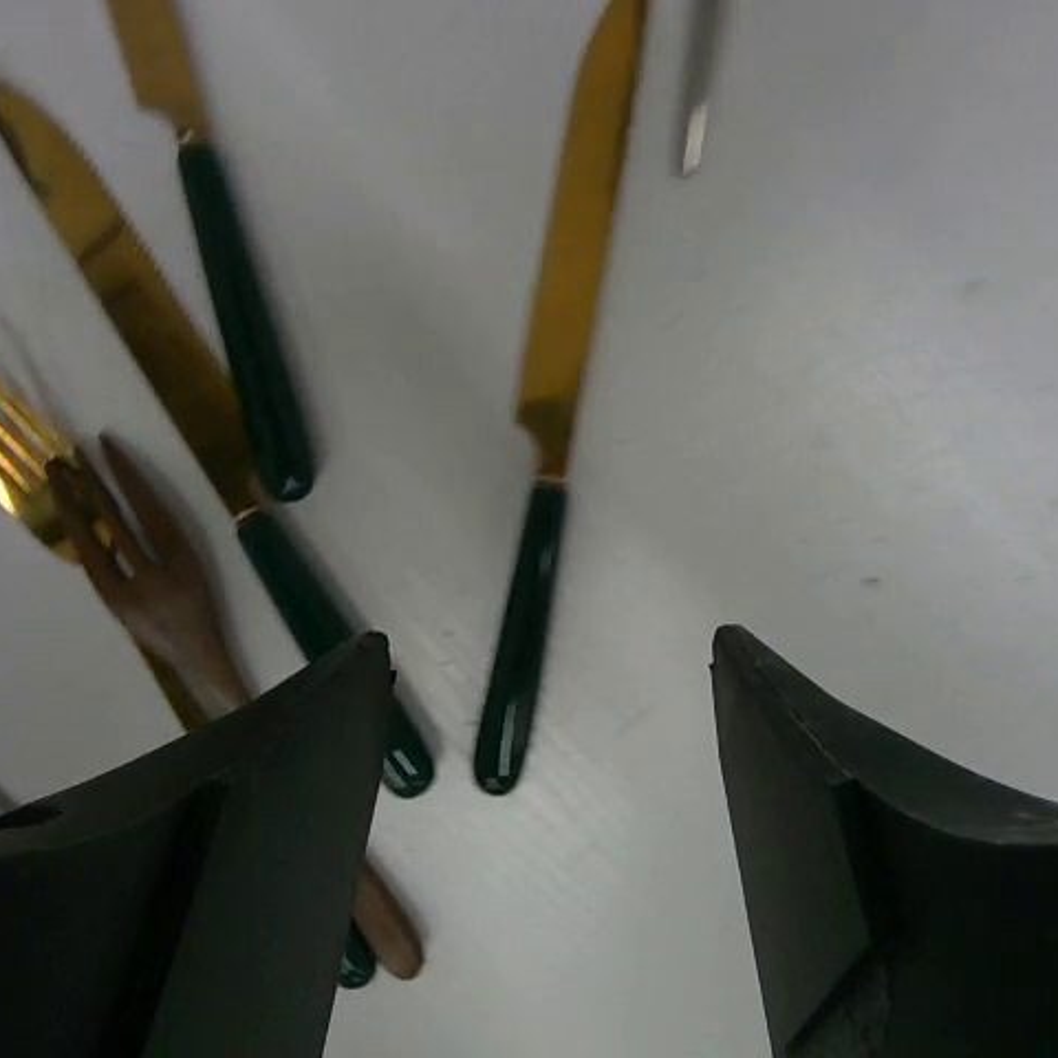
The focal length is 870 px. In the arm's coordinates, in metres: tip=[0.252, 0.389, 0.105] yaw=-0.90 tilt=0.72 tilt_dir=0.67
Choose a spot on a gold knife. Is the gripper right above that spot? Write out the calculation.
Gold knife: at (560, 331)
Spot straight below the gripper: (563, 568)
Offset right in the image ≈ 0.000 m
Offset up in the image ≈ 0.058 m
Image right, in the arm's axes = (cos(yaw), sin(yaw)) = (cos(-0.90), sin(-0.90)) = (0.622, -0.783)
Image up, in the arm's axes = (-sin(yaw), cos(yaw)) = (0.783, 0.622)
Move = offset right × image right + offset up × image up = 0.000 × (0.622, -0.783) + 0.058 × (0.783, 0.622) = (0.045, 0.036) m
Target = tip + move = (0.252, 0.389) + (0.045, 0.036) = (0.297, 0.425) m
Distance to move = √(0.045² + 0.036²) = 0.058 m
Lined up (within 0.02 m)? 0.058 ≥ 0.02, so no
